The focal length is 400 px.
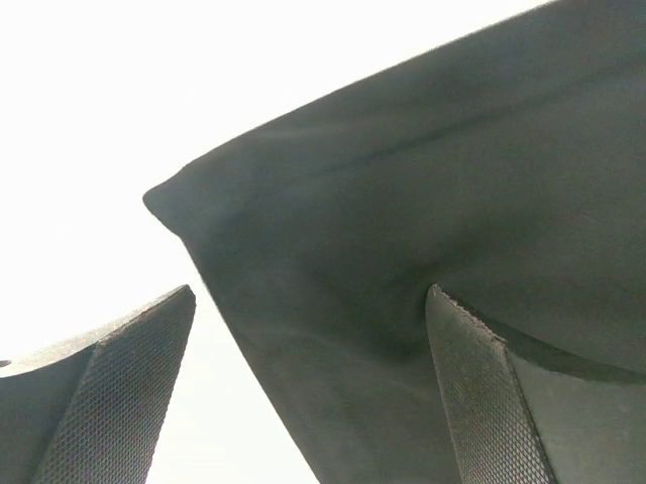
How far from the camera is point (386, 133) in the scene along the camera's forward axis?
132 millimetres

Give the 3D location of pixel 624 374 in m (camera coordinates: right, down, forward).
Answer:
(0.052, 0.022, 0.068)

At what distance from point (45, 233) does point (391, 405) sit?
160mm

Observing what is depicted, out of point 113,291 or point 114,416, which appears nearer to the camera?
point 114,416

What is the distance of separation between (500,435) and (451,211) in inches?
2.98

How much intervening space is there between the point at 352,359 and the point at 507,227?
79 mm

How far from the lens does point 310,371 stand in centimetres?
17.1

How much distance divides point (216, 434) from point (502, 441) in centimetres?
14.8

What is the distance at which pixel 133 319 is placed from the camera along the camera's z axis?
106 mm

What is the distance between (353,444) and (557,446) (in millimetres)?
139

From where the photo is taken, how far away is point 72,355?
0.081 meters

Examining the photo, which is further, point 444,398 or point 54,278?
point 54,278

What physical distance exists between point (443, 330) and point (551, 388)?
5.8cm

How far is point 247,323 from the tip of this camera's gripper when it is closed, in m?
0.032

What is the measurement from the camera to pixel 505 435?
0.267ft

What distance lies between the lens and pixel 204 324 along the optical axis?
166mm

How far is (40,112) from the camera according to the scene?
136 millimetres

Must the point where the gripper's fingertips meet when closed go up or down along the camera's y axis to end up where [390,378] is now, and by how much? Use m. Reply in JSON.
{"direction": "down", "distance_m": 0.040}

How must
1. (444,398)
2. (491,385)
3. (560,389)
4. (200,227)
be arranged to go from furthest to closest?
(200,227), (444,398), (491,385), (560,389)

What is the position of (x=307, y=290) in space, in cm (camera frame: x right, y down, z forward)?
(-0.6, 1.8, 15.5)

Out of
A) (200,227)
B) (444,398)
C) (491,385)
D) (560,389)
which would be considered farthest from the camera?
(200,227)

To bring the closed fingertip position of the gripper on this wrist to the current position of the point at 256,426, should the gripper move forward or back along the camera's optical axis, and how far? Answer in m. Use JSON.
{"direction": "forward", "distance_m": 0.037}

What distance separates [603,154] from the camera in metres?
0.130

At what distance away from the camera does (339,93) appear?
128 mm

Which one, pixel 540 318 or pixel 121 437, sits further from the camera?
pixel 540 318

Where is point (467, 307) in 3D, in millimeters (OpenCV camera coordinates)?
(43, 18, 117)

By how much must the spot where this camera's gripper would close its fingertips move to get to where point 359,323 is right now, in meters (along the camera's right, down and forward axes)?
(0.021, 0.014, 0.008)
